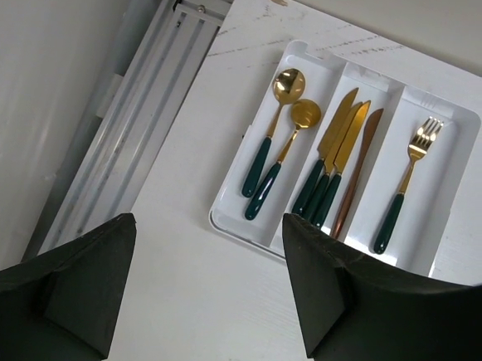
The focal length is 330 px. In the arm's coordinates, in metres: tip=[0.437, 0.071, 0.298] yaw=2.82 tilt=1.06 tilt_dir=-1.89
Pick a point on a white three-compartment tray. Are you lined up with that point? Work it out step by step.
White three-compartment tray: at (233, 221)
Spot straight below the gripper: (214, 234)
Offset right in the picture ≈ 0.024 m
Offset up in the picture ≈ 0.015 m
Picture right, in the arm's axes = (cos(yaw), sin(yaw)) = (cos(2.82), sin(2.82)) = (-0.949, 0.316)
Picture up, in the arm's axes = (-sin(yaw), cos(yaw)) = (-0.316, -0.949)
Move = offset right × picture right + offset up × picture up = 0.024 × (-0.949, 0.316) + 0.015 × (-0.316, -0.949) = (-0.028, -0.007) m
Goal = tip + move = (0.437, 0.071) + (-0.028, -0.007) = (0.409, 0.064) m
Length of the move = √((-0.028)² + (-0.007)²) = 0.029 m
Lined up (within 0.02 m)? 0.029 ≥ 0.02, so no
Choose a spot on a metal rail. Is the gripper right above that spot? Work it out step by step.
Metal rail: at (143, 114)
Spot straight below the gripper: (214, 234)
Offset right in the picture ≈ -0.102 m
Offset up in the picture ≈ 0.170 m
Picture right, in the arm's axes = (cos(yaw), sin(yaw)) = (cos(2.82), sin(2.82)) = (-0.949, 0.316)
Picture up, in the arm's axes = (-sin(yaw), cos(yaw)) = (-0.316, -0.949)
Move = offset right × picture right + offset up × picture up = -0.102 × (-0.949, 0.316) + 0.170 × (-0.316, -0.949) = (0.043, -0.194) m
Goal = tip + move = (0.437, 0.071) + (0.043, -0.194) = (0.480, -0.123) m
Length of the move = √(0.043² + (-0.194)²) = 0.199 m
Lined up (within 0.02 m)? 0.199 ≥ 0.02, so no
